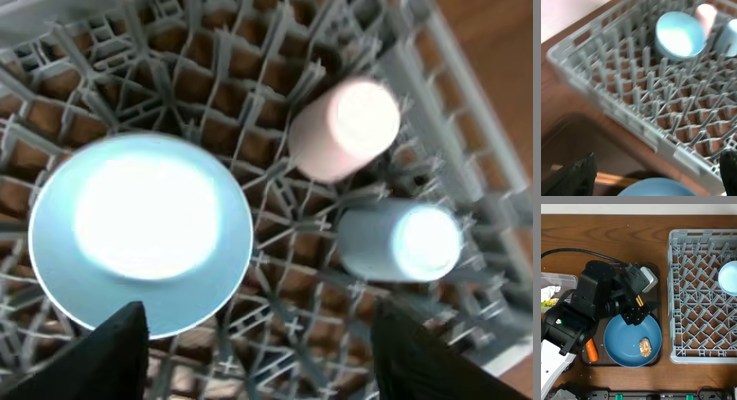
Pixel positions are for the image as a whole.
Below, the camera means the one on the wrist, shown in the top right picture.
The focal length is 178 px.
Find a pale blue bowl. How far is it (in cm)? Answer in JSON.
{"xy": [679, 35], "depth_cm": 43.1}
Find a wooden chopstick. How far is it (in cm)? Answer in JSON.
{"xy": [612, 177], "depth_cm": 35.8}
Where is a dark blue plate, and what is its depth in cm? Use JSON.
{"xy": [656, 187], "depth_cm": 33.1}
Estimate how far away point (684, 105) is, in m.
0.452
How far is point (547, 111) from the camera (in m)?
0.424
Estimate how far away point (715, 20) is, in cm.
60.3
